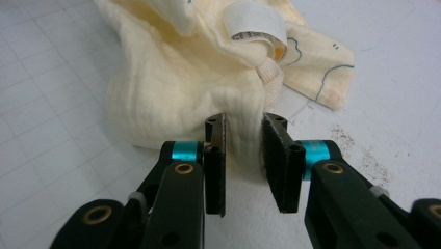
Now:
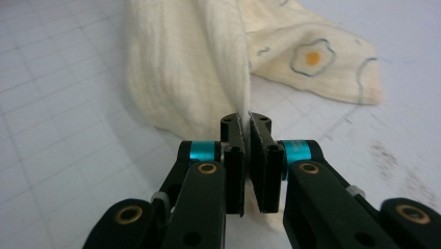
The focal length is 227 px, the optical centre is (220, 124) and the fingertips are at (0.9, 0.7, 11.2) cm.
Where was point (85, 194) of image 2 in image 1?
[42, 193]
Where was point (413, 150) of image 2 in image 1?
[369, 132]
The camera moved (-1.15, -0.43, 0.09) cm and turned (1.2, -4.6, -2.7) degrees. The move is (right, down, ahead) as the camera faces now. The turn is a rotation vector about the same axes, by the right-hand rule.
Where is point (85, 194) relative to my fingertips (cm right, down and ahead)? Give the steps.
Match in image 1: (42, 193)
Lens distortion: small
Without the rotation = (42, 193) rotated by (-1.2, 4.6, 2.7) degrees = (66, 186)
Shift in x = 66 - 85 = -19 px
Pixels from centre = 66 - 220 = -154 px
Depth = (focal length × move right - pixels from centre × move ahead) / shift = (227 × (-1.15) - (-154) × 0.09) / (-19) = (-261.05 - (-13.86)) / (-19) = -247.19 / (-19) = 13.0 cm
Right of the camera = (x - centre x) × depth / focal length = (85 - 220) × 13.0 / 227 = -7.7 cm
Down from the camera = (y - centre y) × depth / focal length = (194 - 124) × 13.0 / 227 = 4.0 cm
Offset = (right, down, depth) - fingertips = (-7.7, 4.0, 13.0) - (0.9, 0.7, 11.2) = (-8.6, 3.3, 1.8) cm
Between the fingers? no
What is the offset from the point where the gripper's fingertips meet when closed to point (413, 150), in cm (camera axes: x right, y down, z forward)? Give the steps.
Match in image 1: (369, 132)
Lens distortion: small
Without the rotation = (369, 132) rotated by (-1.2, 4.6, 2.7) degrees = (396, 145)
Shift in x = 396 - 413 = -17 px
Pixels from centre = 396 - 220 = 176 px
Depth = (focal length × move right - pixels from centre × move ahead) / shift = (227 × (-1.15) - 176 × 0.09) / (-17) = (-261.05 - 15.84) / (-17) = -276.89 / (-17) = 16.3 cm
Right of the camera ≈ 14.0 cm
Down from the camera ≈ 2.0 cm
Offset = (right, down, depth) - fingertips = (14.0, 2.0, 16.3) - (0.9, 0.7, 11.2) = (13.1, 1.3, 5.1) cm
Between the fingers? no
